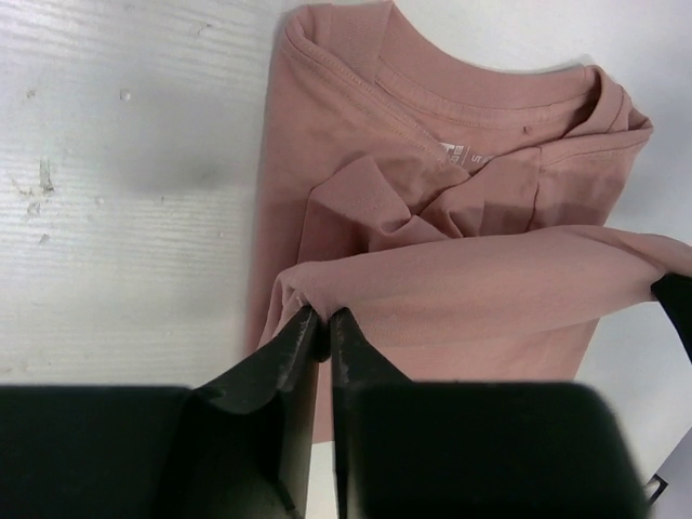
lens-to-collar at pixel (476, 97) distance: 8.5 inches.
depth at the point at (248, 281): 8.6 inches.
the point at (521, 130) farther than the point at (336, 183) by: 1.4 inches.
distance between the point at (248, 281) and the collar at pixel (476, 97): 6.0 inches.
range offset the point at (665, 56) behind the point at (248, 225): 2.2 inches.
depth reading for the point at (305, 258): 8.4 inches.
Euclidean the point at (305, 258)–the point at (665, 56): 10.1 inches.
